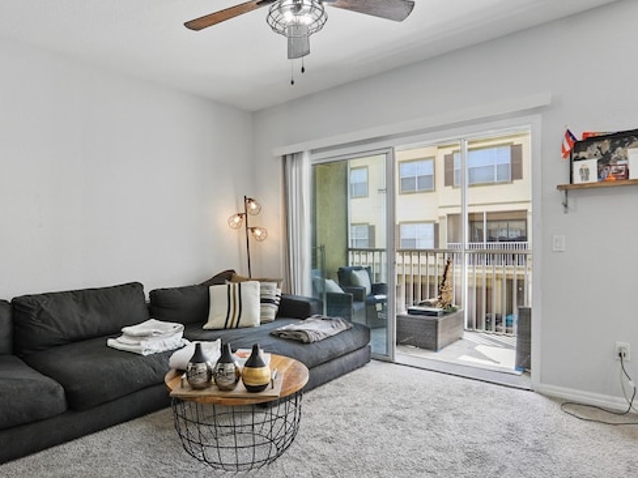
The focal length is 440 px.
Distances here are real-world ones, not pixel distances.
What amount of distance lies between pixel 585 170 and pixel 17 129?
3.98 metres

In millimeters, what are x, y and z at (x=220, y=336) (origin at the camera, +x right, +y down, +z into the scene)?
(-768, 755, 3324)

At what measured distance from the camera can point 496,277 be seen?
17.9 ft

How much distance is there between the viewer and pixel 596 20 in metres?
3.08

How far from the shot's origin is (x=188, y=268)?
431 centimetres

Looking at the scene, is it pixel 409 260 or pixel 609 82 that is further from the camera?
pixel 409 260

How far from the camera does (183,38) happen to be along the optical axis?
3.23 m

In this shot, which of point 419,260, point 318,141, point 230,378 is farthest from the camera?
point 419,260

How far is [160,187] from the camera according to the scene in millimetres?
4052

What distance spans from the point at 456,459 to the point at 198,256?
3039 millimetres

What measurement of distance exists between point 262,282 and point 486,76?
2.55 metres

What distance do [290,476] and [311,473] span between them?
0.34 ft

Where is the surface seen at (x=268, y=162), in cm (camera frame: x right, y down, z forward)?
(-58, -86, 496)

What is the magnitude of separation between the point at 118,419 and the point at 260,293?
171 centimetres

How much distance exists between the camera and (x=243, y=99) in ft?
15.3

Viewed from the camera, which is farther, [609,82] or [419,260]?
[419,260]

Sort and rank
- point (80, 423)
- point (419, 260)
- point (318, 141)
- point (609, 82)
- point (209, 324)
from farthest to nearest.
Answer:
point (419, 260) > point (318, 141) > point (209, 324) > point (609, 82) > point (80, 423)

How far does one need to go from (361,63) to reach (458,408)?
283 cm

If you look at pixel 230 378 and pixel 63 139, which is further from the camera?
pixel 63 139

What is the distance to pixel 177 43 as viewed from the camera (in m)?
3.30

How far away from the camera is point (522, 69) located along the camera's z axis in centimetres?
337

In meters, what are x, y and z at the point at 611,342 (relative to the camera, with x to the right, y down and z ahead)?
(1.91, 0.69, 3.01)

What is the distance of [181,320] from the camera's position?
370cm
